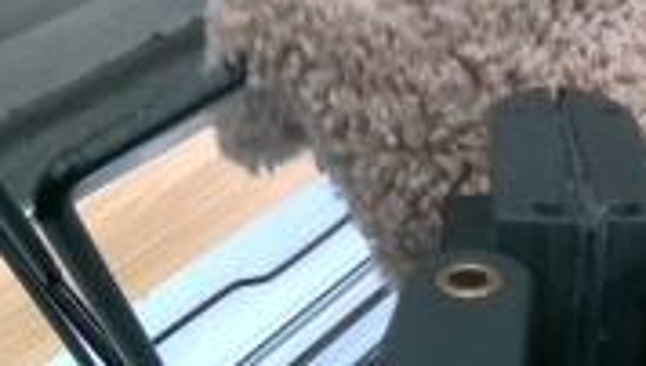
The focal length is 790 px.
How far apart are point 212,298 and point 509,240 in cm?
33.8

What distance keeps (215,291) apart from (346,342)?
72mm

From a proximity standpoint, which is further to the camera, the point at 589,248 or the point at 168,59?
the point at 168,59

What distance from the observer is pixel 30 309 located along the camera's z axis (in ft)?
1.42

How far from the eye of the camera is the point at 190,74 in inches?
57.98

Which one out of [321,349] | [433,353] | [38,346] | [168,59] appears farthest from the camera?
[168,59]

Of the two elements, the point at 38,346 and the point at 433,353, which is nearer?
the point at 433,353

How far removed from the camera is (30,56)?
61.01 inches

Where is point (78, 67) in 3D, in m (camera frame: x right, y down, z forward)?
(-0.432, -0.214, 1.516)

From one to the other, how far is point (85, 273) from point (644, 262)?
73 millimetres

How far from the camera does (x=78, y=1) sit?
165.7cm

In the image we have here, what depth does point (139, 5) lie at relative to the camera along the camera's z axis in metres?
1.63

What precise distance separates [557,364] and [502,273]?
0.02 metres

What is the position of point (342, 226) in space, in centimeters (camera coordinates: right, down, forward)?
(1.2, 2.2, 42.4)

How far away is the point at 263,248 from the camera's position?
421 millimetres

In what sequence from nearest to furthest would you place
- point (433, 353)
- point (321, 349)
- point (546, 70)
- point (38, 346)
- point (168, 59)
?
point (433, 353), point (546, 70), point (321, 349), point (38, 346), point (168, 59)

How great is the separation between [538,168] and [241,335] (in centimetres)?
31.5

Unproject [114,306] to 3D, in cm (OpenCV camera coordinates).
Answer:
(-2.8, 1.7, 11.9)

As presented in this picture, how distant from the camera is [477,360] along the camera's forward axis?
0.06 m

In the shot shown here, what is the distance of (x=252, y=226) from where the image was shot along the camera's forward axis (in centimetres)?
43.2

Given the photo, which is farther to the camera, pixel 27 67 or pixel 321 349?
pixel 27 67

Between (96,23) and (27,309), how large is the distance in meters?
1.26

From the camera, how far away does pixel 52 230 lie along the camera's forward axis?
106 millimetres
